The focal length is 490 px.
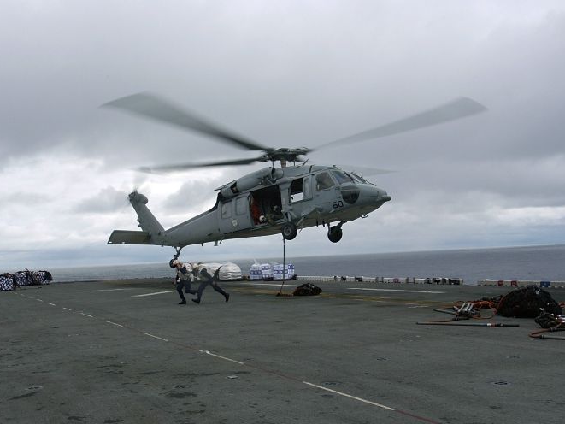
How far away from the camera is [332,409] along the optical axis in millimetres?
5811

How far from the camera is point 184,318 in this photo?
15.5 m

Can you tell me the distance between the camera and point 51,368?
29.2ft

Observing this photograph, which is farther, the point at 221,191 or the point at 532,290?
the point at 221,191

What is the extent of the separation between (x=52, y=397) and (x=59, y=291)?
32.2 m

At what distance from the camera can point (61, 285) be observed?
45.5m

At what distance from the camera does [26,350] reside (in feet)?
35.9

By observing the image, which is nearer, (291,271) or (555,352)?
(555,352)

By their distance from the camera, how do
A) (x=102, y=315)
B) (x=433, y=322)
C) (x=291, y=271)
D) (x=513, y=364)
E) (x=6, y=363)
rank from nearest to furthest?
(x=513, y=364) < (x=6, y=363) < (x=433, y=322) < (x=102, y=315) < (x=291, y=271)

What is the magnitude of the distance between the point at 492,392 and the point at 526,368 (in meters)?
1.72

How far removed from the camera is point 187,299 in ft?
74.9

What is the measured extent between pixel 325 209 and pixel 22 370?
15895mm

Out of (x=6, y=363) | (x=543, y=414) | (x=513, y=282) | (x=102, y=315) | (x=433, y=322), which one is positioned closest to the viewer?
(x=543, y=414)

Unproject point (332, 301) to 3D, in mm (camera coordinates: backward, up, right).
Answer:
(-19840, -3623, 2047)

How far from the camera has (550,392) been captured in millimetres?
6205

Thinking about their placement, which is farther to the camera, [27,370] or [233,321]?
[233,321]

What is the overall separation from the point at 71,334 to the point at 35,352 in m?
2.46

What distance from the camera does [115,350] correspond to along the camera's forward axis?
10.4m

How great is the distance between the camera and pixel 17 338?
42.4 ft

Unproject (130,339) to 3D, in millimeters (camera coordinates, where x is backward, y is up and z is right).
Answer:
(-11653, -3032, -3608)

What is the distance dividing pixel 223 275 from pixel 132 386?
1463 inches

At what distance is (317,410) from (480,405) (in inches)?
75.6

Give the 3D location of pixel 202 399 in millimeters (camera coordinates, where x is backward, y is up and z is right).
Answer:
(-6413, -2453, -1050)
